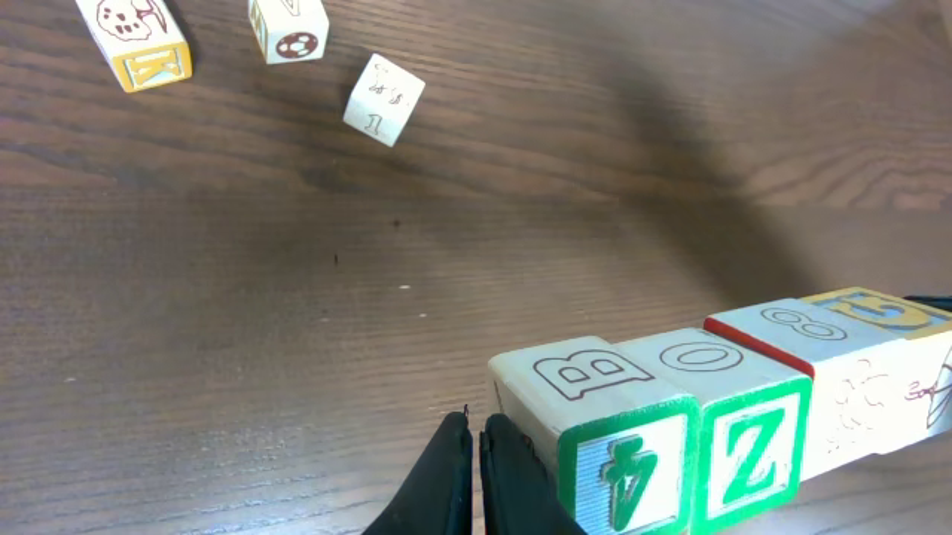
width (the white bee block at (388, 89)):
3.0 centimetres
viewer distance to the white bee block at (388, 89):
24.6 centimetres
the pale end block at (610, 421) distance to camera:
7.9 centimetres
